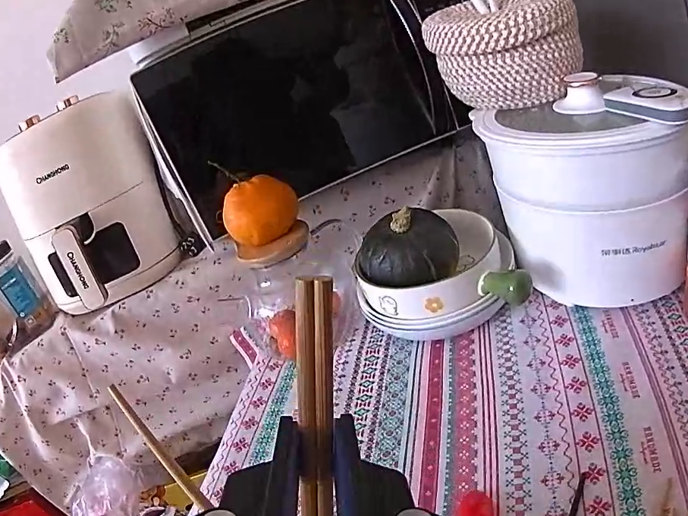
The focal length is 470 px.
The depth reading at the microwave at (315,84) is 533 millimeters.
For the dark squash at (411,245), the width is 103 millimeters.
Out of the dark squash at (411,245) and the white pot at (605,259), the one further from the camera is the dark squash.
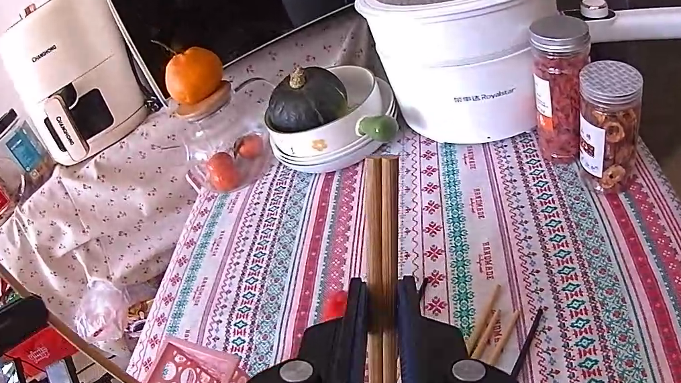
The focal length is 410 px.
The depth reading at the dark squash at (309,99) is 477 millimeters.
